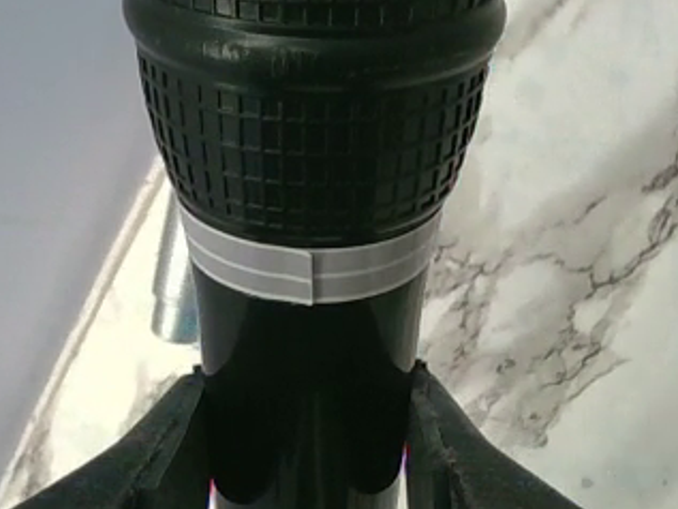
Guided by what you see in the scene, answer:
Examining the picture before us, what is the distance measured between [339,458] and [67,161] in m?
0.325

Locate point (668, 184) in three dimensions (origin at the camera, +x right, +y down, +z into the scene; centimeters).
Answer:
(10.6, -2.2, 27.0)

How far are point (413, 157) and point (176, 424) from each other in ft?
0.168

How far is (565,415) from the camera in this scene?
0.296 meters

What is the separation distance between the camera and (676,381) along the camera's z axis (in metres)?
0.270

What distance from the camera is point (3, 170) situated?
15.55 inches

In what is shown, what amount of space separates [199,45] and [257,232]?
0.080 ft

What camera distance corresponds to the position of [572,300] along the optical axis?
293mm

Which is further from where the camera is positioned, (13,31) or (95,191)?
(95,191)

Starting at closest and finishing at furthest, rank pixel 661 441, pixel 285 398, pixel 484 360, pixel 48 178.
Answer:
pixel 285 398 → pixel 661 441 → pixel 484 360 → pixel 48 178

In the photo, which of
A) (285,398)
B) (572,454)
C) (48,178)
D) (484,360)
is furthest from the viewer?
(48,178)

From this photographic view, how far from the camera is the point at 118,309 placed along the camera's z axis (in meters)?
0.471

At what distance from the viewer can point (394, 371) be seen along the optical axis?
12.6cm

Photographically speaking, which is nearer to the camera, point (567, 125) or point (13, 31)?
point (567, 125)

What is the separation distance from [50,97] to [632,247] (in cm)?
25.9

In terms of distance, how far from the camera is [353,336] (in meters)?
0.116

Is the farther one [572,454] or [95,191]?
[95,191]

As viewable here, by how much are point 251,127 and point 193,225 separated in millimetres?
22

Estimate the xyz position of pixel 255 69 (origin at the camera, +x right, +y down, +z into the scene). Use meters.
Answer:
(-0.009, -0.020, 0.090)

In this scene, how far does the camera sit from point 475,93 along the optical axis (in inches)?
4.09

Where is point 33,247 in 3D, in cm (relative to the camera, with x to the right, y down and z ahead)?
(-16.0, -0.4, 44.1)

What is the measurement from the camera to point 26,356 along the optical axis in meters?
0.501
